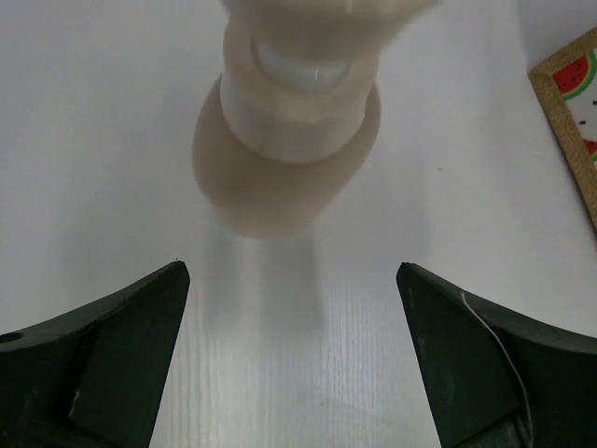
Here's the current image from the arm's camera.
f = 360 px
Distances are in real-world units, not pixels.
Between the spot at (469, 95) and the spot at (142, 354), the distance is 28.1 cm.
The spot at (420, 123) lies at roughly 26.9 cm from the camera.
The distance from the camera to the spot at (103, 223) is 23.8 cm.
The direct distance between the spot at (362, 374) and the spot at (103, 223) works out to 19.9 cm.
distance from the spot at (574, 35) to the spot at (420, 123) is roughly 15.7 cm
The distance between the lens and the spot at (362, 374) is 24.2 cm.
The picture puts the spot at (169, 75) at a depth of 25.6 cm.
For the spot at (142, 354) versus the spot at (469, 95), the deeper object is the spot at (469, 95).
